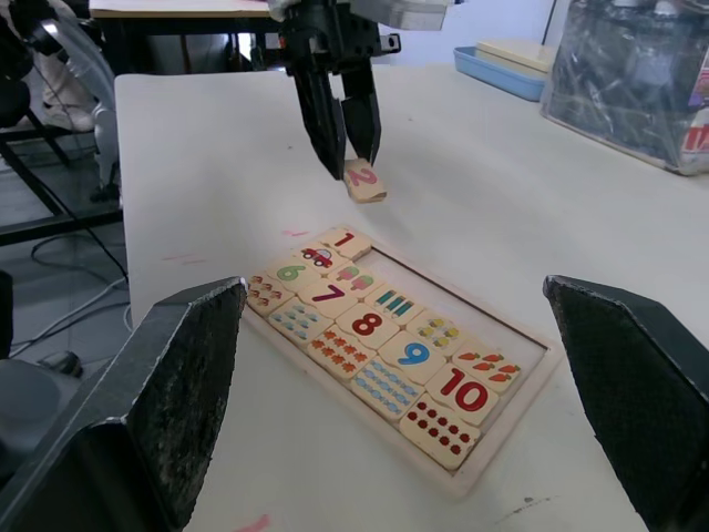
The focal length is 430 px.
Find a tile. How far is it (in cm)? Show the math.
Position in the image: (402, 351)
Endpoints: (389, 341), (433, 372)
Size in pixels = √((433 - 389)² + (372 - 341)²) = 54 px
Actual size ≈ 3.3 cm
Distance from the camera = focal length × actual size / size in pixels = 430 × 3.3 / 54 = 26.3 cm
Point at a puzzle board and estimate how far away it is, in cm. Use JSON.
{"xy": [429, 366], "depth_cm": 25.2}
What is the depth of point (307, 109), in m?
0.308
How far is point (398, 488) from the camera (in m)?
0.197
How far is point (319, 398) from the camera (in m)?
0.234
